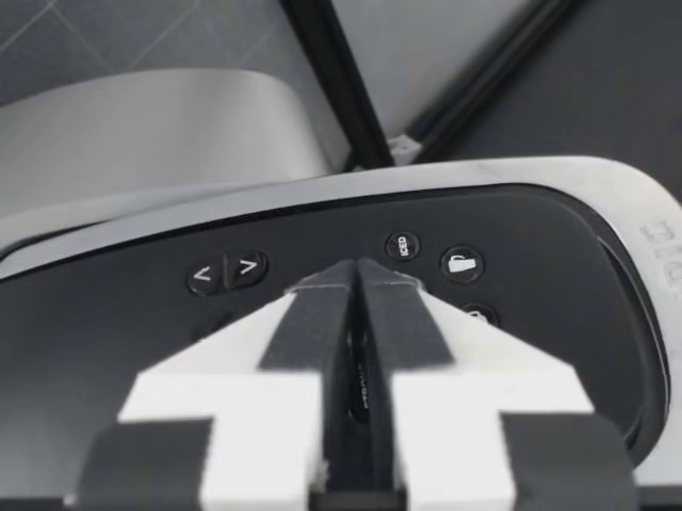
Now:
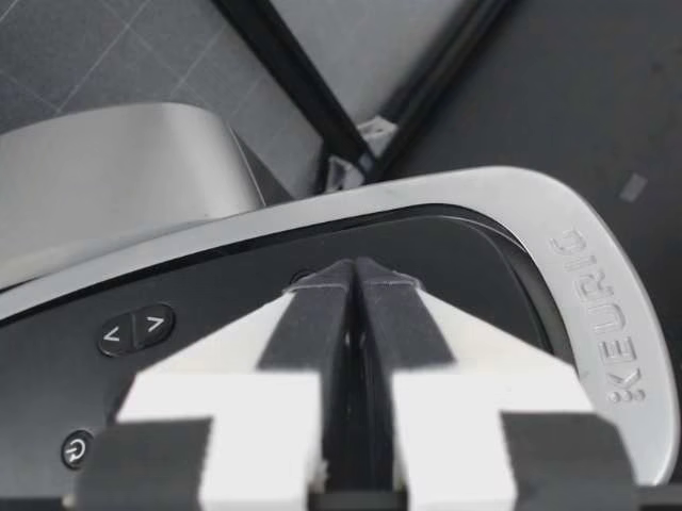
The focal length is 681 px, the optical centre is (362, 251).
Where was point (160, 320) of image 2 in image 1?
[253, 264]
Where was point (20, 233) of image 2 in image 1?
[101, 175]
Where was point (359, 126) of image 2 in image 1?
[388, 139]
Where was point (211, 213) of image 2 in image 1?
[290, 175]
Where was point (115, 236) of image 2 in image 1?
[199, 187]
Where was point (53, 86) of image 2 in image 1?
[116, 52]
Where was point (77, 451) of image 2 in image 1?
hidden
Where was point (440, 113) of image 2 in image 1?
[466, 137]
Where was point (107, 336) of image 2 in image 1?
[197, 275]
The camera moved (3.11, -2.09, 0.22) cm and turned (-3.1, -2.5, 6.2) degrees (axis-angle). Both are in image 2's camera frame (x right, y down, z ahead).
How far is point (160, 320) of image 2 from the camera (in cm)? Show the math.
Same point in image 1: (253, 264)
Lens distortion: small
Without the rotation = (253, 264) rotated by (3.1, 2.5, -6.2) degrees = (283, 237)
Shift in x = 283 - 160 = 123 px
Pixels from centre = 283 - 362 = -79 px
Depth = (focal length * move right - pixels from centre * move ahead) / shift = (681 * 3.11 - (-79) * 0.22) / 123 = (2117.91 - (-17.38)) / 123 = 2135.29 / 123 = 17.4 cm
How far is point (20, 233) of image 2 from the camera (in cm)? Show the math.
Same point in image 1: (101, 175)
Lens distortion: small
Without the rotation = (101, 175) rotated by (3.1, 2.5, -6.2) degrees = (124, 166)
Shift in x = 124 - 20 = 104 px
Pixels from centre = 124 - 362 = -238 px
Depth = (focal length * move right - pixels from centre * move ahead) / shift = (681 * 3.11 - (-238) * 0.22) / 104 = (2117.91 - (-52.36)) / 104 = 2170.27 / 104 = 20.9 cm
